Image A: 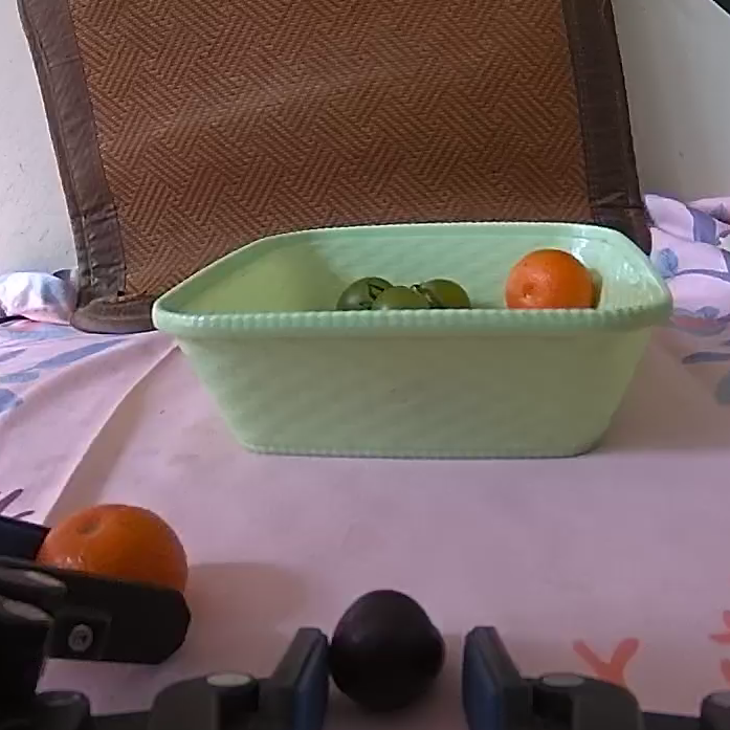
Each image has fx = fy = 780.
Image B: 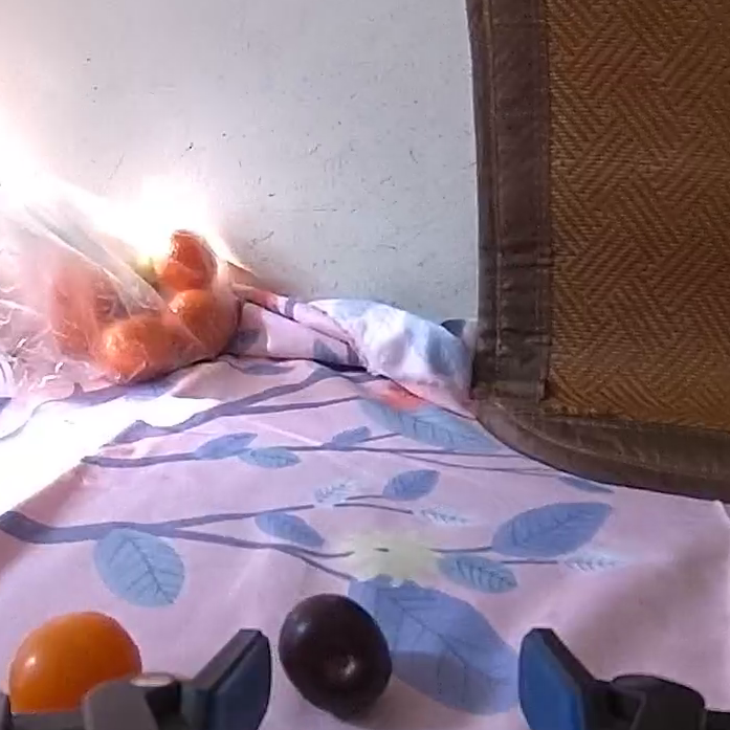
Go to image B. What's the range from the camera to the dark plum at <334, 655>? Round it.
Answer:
0.18 m
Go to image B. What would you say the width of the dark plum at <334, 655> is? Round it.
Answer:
0.03 m
